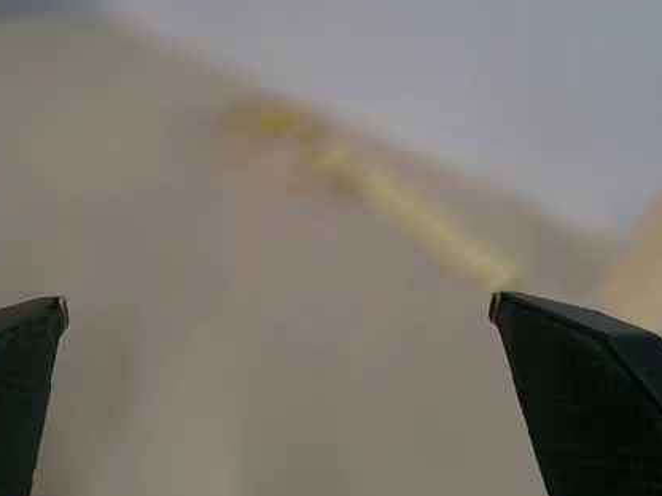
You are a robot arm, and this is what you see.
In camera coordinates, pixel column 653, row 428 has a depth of 0.071 m.
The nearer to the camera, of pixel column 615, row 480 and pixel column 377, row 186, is pixel column 615, row 480.
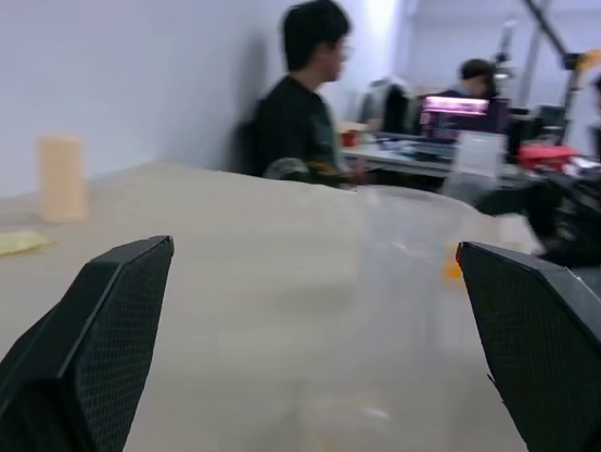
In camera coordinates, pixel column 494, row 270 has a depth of 0.089 m.
